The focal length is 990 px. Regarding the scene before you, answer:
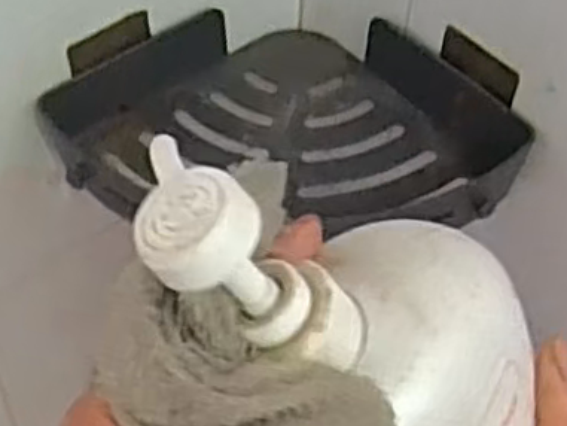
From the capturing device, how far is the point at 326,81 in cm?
68.2

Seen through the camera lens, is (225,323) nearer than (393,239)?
Yes

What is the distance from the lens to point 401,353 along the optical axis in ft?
0.853

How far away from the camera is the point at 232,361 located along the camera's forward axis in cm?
24.8

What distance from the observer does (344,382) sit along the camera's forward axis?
238 mm

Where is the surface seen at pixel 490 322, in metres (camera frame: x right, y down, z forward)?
(0.058, 0.030, 0.276)

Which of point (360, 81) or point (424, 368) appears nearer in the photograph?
point (424, 368)

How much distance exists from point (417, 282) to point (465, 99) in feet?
1.205

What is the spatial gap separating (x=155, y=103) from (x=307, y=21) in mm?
131

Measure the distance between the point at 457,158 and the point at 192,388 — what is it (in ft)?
1.422

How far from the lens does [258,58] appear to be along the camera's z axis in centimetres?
69.4

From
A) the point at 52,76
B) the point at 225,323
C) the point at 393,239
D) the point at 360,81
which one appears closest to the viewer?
the point at 225,323

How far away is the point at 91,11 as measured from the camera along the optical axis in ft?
1.943

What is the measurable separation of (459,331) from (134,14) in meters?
0.407

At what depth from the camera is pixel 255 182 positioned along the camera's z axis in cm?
27.6

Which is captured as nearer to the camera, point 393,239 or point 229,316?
point 229,316

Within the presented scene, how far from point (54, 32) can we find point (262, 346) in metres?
0.384

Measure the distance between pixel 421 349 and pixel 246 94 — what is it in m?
0.432

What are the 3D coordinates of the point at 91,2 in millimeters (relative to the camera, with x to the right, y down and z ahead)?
(-114, -125, 588)

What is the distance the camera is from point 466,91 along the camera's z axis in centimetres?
61.9

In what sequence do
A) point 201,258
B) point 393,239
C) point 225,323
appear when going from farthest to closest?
point 393,239 > point 225,323 > point 201,258

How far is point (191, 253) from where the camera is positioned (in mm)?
221

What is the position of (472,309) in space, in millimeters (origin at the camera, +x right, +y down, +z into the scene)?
(52, 26, 271)
